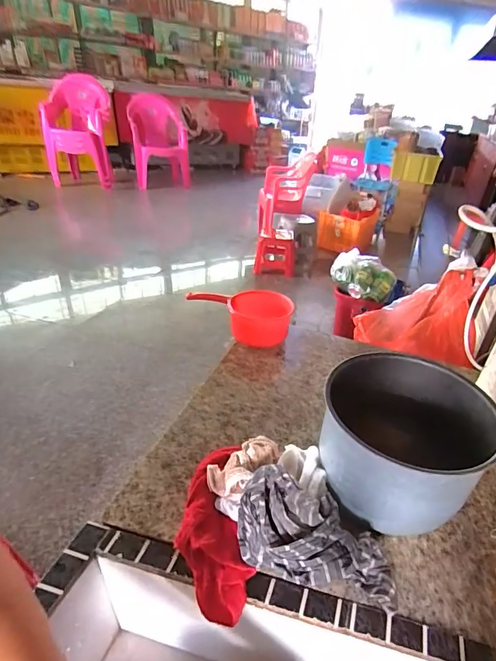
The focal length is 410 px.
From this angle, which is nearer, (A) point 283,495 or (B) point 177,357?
(A) point 283,495

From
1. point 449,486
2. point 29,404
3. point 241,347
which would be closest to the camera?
point 449,486

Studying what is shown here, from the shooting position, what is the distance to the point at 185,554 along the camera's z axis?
1.529ft

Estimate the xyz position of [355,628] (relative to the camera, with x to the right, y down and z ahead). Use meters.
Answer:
(0.119, 0.332, 0.400)

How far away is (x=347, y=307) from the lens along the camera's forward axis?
1.50m

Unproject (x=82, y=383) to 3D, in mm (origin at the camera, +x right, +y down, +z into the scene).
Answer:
(-771, 267, 2010)

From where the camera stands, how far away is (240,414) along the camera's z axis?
2.300 feet

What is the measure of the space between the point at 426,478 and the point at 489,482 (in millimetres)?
274

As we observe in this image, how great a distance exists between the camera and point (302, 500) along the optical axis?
469 millimetres

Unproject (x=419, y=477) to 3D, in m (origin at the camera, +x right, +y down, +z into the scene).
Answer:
(0.191, 0.164, 0.413)

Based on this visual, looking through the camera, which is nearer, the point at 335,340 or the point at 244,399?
the point at 244,399

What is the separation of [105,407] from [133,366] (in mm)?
358

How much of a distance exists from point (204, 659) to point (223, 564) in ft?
0.68

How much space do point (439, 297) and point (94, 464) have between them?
1316 mm

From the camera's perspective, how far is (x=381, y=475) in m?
0.43

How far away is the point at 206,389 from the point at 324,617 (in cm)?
43.3

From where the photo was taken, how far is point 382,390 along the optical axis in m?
0.60

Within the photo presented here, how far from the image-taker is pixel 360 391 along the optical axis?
0.61m

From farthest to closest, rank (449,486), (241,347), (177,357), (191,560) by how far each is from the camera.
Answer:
1. (177,357)
2. (241,347)
3. (191,560)
4. (449,486)

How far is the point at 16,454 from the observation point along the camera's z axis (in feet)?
5.08

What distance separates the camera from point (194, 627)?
0.50 meters

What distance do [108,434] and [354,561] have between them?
1437mm

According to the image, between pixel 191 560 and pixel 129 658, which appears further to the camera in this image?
pixel 129 658
